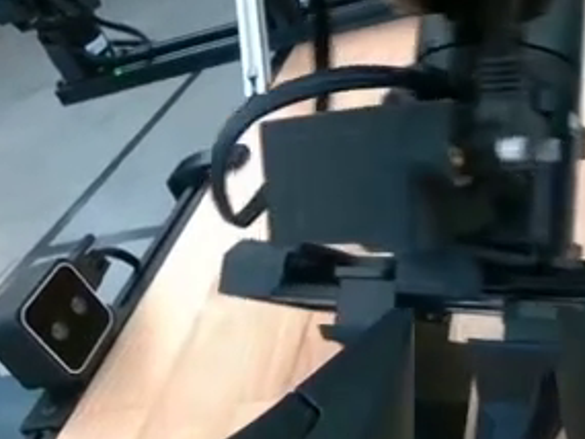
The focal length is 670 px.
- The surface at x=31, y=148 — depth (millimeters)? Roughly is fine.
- 3298mm.
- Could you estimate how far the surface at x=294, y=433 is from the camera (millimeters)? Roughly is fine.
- 66mm.
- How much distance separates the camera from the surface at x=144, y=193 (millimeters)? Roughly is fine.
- 2514mm.
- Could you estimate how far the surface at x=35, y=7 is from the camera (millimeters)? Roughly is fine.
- 705mm.
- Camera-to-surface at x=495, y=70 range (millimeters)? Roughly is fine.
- 163mm.
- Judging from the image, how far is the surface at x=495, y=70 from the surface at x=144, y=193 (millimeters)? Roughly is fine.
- 2417mm.
